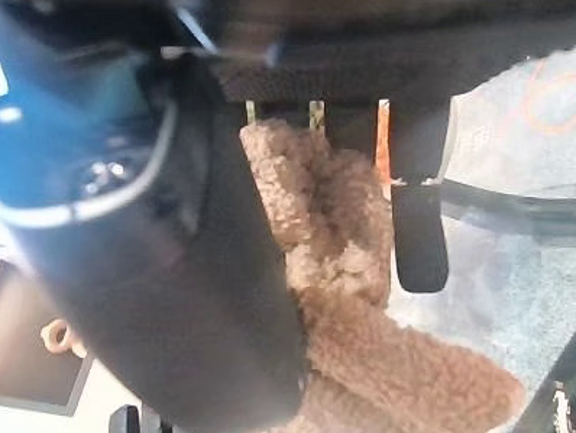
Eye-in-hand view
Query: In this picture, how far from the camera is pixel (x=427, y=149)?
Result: About 11.6 centimeters from the camera.
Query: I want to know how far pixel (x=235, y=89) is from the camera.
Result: Maybe 6.6 centimeters.
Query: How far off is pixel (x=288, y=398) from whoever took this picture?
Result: 7.7 centimeters or so.
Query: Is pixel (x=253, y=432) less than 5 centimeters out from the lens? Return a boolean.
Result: false
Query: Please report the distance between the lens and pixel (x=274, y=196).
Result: Somewhere near 9.9 centimeters.
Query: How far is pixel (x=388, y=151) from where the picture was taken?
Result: About 12.1 centimeters from the camera.
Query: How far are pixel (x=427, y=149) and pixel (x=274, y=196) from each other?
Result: Looks like 4.6 centimeters.
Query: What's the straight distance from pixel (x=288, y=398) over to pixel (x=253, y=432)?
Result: Roughly 0.9 centimeters.
